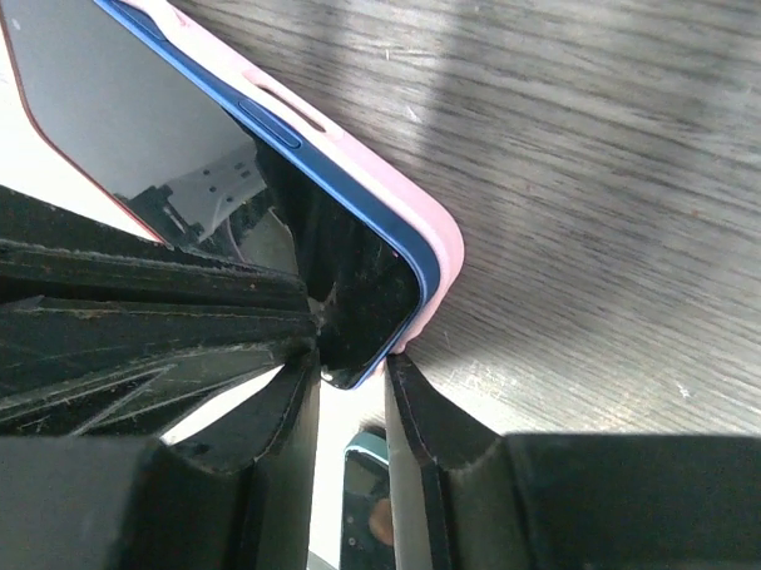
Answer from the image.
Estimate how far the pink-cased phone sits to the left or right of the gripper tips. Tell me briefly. Roughly 1.4 cm to the right for the pink-cased phone.
